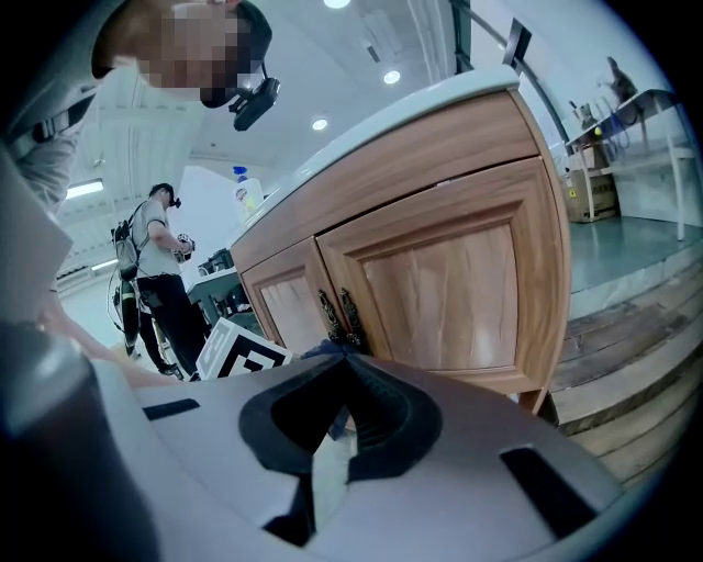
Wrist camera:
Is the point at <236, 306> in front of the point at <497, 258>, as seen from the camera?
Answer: No
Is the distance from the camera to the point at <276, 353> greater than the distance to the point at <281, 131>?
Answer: No
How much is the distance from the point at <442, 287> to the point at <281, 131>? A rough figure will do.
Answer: 637cm
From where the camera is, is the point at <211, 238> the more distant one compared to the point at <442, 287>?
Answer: Yes
